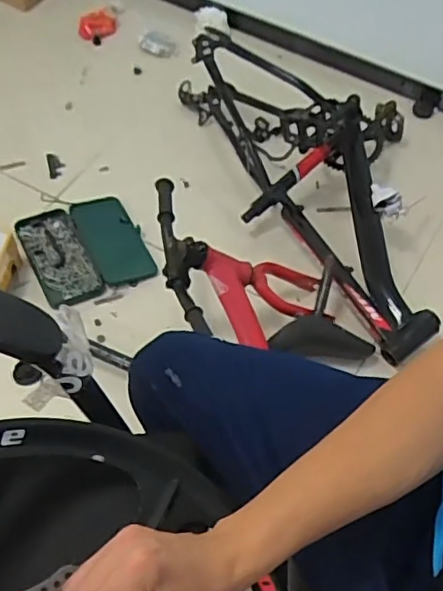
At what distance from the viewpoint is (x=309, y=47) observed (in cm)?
172.7

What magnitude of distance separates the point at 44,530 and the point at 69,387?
5.39 inches

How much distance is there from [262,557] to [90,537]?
201 millimetres

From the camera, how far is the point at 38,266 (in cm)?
128.0

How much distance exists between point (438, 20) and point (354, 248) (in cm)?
51.8

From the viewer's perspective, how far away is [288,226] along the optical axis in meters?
1.347

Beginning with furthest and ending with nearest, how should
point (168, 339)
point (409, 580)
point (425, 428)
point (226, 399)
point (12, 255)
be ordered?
point (12, 255) > point (168, 339) > point (226, 399) > point (409, 580) > point (425, 428)

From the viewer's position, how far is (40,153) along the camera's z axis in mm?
1502

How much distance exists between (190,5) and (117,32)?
24.1cm

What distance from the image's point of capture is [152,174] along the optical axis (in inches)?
60.08

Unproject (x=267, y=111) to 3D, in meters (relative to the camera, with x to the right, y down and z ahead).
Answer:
(0.119, -0.424, 1.573)

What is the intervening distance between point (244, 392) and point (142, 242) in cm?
80.9

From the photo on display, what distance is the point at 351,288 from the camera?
120.2 cm

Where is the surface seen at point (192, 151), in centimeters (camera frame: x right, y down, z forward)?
(-6.6, -32.2, 152.4)

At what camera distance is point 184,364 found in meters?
0.588

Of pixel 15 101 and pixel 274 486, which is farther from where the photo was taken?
pixel 15 101

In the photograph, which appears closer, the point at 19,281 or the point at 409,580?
the point at 409,580

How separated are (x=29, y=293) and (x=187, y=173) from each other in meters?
0.497

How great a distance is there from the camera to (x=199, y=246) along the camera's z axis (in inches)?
40.13

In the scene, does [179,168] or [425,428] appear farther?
[179,168]

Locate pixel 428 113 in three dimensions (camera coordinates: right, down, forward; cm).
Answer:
(54.8, -44.8, 164.4)

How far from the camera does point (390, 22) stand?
57.80 inches

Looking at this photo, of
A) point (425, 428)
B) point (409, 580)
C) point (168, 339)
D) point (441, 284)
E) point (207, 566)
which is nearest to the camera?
point (207, 566)
